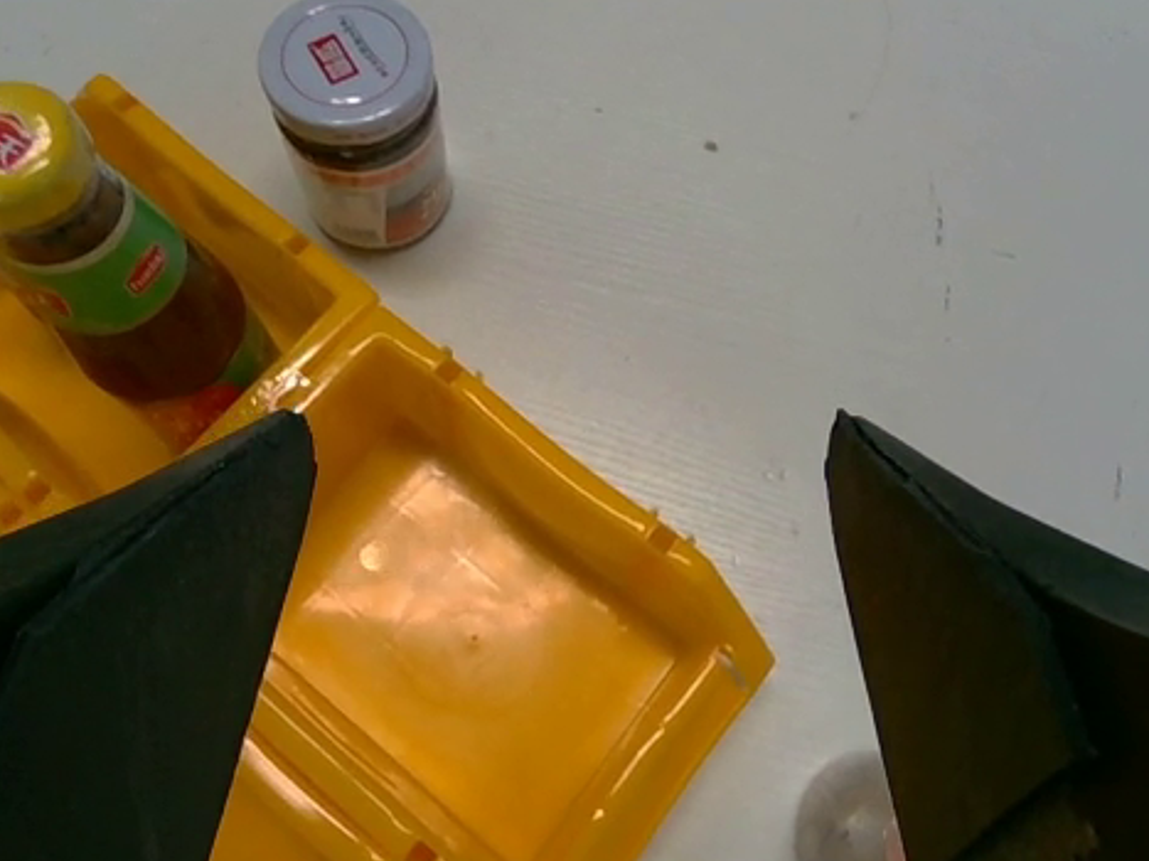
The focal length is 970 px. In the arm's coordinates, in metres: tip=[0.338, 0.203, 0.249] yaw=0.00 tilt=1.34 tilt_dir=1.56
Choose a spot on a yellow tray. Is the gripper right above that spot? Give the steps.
Yellow tray: pixel (512, 662)
Where the gripper would land: (553, 645)
Offset right in the image: about -0.015 m
Offset up in the image: about -0.006 m
Image right, in the arm's axes = (cos(yaw), sin(yaw)) = (cos(0.00), sin(0.00)) = (1.000, 0.000)
Image up, in the arm's axes = (-sin(yaw), cos(yaw)) = (0.000, 1.000)
Move = offset right * image right + offset up * image up = -0.015 * (1.000, 0.000) + (-0.006) * (0.000, 1.000) = (-0.015, -0.006) m
Target = tip + move = (0.338, 0.203) + (-0.015, -0.006) = (0.323, 0.197) m
Distance to move = sqrt((-0.015)^2 + (-0.006)^2) = 0.016 m
Lined up (within 0.02 m)? 0.016 < 0.02, so yes
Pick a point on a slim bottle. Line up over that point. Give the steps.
Slim bottle: pixel (151, 316)
Where the gripper would land: (553, 645)
Offset right in the image: about -0.114 m
Offset up in the image: about 0.067 m
Image right, in the arm's axes = (cos(yaw), sin(yaw)) = (cos(0.00), sin(0.00)) = (1.000, 0.000)
Image up, in the arm's axes = (-sin(yaw), cos(yaw)) = (0.000, 1.000)
Move = offset right * image right + offset up * image up = -0.114 * (1.000, 0.000) + 0.067 * (0.000, 1.000) = (-0.114, 0.067) m
Target = tip + move = (0.338, 0.203) + (-0.114, 0.067) = (0.224, 0.270) m
Distance to move = sqrt((-0.114)^2 + 0.067^2) = 0.132 m
Lined up before moving (within 0.02 m)? 0.132 >= 0.02, so no
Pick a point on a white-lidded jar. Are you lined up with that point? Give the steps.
White-lidded jar: pixel (348, 77)
Where the gripper would land: (553, 645)
Offset right in the image: about -0.079 m
Offset up in the image: about 0.177 m
Image right, in the arm's axes = (cos(yaw), sin(yaw)) = (cos(0.00), sin(0.00)) = (1.000, 0.000)
Image up, in the arm's axes = (-sin(yaw), cos(yaw)) = (0.000, 1.000)
Move = offset right * image right + offset up * image up = -0.079 * (1.000, 0.000) + 0.177 * (0.000, 1.000) = (-0.079, 0.177) m
Target = tip + move = (0.338, 0.203) + (-0.079, 0.177) = (0.259, 0.380) m
Distance to move = sqrt((-0.079)^2 + 0.177^2) = 0.194 m
Lined up (within 0.02 m)? 0.194 >= 0.02, so no
